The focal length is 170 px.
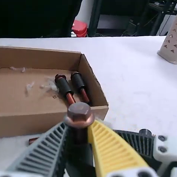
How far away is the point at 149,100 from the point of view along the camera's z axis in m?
0.39

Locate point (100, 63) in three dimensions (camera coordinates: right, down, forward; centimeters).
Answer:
(3.7, -7.4, 49.4)

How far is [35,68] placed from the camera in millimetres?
412

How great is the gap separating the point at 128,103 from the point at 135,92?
46 millimetres

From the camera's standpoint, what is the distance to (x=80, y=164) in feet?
0.40

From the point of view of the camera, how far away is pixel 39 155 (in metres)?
0.09

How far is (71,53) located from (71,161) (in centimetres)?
31.5

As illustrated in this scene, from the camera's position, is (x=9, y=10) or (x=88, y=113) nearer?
(x=88, y=113)

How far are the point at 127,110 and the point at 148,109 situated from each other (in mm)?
48

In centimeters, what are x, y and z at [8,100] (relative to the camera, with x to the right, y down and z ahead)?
(-15.4, 2.3, 32.4)

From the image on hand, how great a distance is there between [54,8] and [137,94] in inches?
16.35

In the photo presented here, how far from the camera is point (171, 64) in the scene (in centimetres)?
56.4

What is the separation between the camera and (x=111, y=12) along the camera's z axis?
1.93 metres

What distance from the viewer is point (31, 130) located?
270 millimetres

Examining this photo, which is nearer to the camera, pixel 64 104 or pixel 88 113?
pixel 88 113

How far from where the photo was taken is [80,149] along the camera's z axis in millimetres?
124
